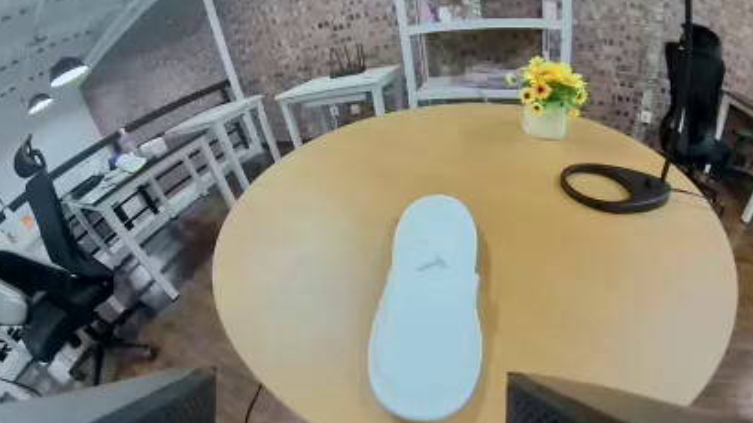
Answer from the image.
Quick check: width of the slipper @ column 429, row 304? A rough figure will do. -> roughly 10 cm
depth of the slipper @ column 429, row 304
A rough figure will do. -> That's 27 cm.
